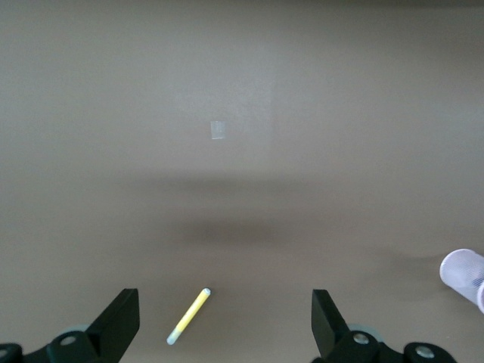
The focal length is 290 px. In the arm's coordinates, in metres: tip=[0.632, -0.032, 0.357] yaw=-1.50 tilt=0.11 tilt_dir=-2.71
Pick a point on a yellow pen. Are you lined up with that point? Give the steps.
Yellow pen: at (187, 317)
Going straight down, the gripper lands at: (230, 180)
Offset right in the picture ≈ -0.088 m
Offset up in the picture ≈ -0.257 m
Picture right, in the arm's axes = (cos(yaw), sin(yaw)) = (cos(-1.50), sin(-1.50)) = (0.071, -0.997)
Picture up, in the arm's axes = (-sin(yaw), cos(yaw)) = (0.997, 0.071)
Move = offset right × picture right + offset up × picture up = -0.088 × (0.071, -0.997) + (-0.257) × (0.997, 0.071) = (-0.262, 0.069) m
Target = tip + move = (0.632, -0.032) + (-0.262, 0.069) = (0.370, 0.037) m
Distance to move = √((-0.262)² + 0.069²) = 0.271 m
Lined up (within 0.02 m)? 0.271 ≥ 0.02, so no
